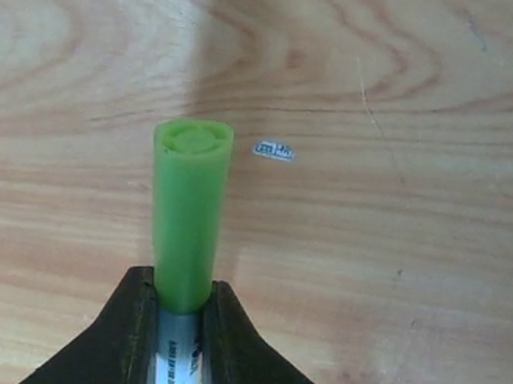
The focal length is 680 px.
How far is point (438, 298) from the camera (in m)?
0.161
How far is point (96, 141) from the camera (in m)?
0.153
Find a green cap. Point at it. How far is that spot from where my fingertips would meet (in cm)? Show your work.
Where the fingertips would meet: at (181, 287), depth: about 14.9 cm
Green cap: at (193, 141), depth: about 10.1 cm
Forward = object depth - fingertip depth = 10.1 - 14.9 = -4.8 cm
Right of the fingertips: about 0.2 cm
Down from the fingertips: about -2.8 cm
Distance = sqrt(forward^2 + right^2 + down^2) = sqrt((-4.8)^2 + 0.2^2 + (-2.8)^2) = 5.6 cm
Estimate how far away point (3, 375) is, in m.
0.212
